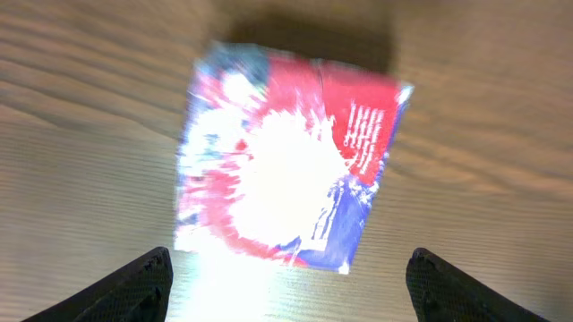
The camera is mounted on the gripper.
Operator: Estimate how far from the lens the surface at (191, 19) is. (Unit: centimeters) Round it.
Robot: 20 cm
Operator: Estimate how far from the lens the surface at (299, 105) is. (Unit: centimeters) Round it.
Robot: 17 cm
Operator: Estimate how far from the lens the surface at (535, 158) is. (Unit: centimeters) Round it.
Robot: 26 cm
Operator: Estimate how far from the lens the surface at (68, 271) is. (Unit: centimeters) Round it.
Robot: 25 cm
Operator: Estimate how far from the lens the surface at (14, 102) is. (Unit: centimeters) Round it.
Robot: 21 cm
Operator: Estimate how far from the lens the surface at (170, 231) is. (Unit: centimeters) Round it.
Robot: 25 cm
